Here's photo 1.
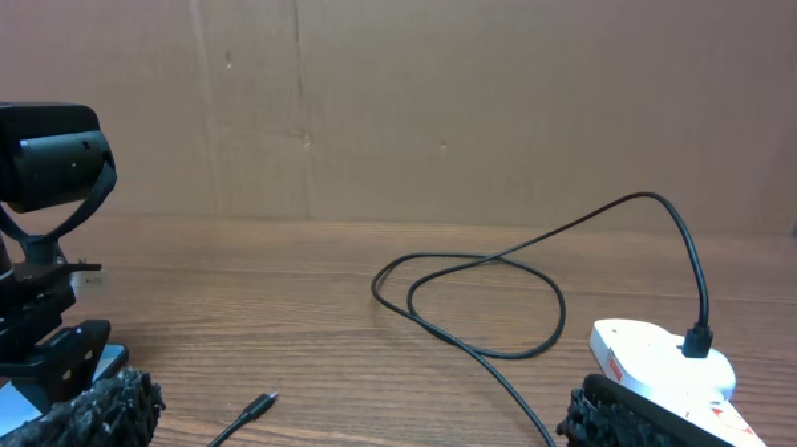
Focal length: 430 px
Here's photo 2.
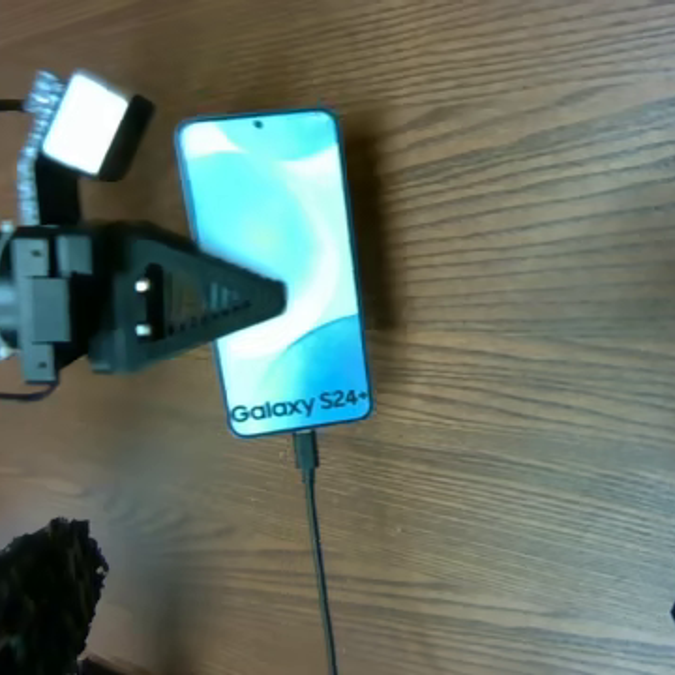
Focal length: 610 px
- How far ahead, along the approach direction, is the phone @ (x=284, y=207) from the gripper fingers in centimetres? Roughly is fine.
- 22 cm.
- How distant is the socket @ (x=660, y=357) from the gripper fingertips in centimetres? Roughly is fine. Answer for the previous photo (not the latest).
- 31 cm.
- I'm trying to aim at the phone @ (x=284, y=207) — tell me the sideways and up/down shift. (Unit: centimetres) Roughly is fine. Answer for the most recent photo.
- Left: 6 cm, up: 1 cm.
